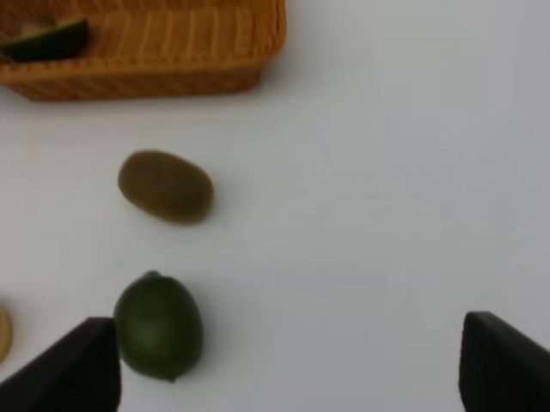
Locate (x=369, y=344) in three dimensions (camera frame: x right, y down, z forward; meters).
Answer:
(0.065, 0.096, 0.367)

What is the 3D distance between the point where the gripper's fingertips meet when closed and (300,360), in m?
0.26

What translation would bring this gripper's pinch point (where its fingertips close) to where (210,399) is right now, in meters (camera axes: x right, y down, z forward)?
(-0.046, 0.099, 0.232)

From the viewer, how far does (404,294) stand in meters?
0.39

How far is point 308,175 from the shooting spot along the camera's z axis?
0.45 m

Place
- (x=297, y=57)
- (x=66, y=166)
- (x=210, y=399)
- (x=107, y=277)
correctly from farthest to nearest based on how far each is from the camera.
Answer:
(x=297, y=57)
(x=66, y=166)
(x=107, y=277)
(x=210, y=399)

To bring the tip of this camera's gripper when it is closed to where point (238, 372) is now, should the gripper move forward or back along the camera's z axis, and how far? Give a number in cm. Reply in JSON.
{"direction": "forward", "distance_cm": 24.1}

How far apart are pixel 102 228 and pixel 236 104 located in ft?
0.56

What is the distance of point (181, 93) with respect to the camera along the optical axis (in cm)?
50.1

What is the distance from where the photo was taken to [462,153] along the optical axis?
0.46 meters

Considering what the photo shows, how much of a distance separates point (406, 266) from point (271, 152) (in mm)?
155

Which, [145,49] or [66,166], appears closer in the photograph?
[66,166]

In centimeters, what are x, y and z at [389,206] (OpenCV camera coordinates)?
(9.2, 0.0, 43.0)

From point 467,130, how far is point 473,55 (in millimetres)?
104

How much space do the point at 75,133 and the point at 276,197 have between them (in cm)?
19.8

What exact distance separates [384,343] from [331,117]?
21.9 centimetres

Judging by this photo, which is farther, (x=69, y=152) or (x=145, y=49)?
(x=145, y=49)

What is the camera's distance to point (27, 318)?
0.39m

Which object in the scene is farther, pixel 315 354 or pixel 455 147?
pixel 455 147

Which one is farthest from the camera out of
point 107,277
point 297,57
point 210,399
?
point 297,57

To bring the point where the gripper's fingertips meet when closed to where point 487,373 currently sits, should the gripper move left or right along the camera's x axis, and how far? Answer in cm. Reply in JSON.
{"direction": "right", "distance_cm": 3.9}

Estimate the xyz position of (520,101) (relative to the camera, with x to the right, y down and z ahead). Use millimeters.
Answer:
(226, -98, 492)

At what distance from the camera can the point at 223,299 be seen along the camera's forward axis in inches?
15.27

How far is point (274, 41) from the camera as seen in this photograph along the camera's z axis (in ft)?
1.48

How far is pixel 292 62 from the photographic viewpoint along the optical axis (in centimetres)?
53.6

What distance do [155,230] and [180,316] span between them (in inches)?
4.76

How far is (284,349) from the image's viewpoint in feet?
1.21
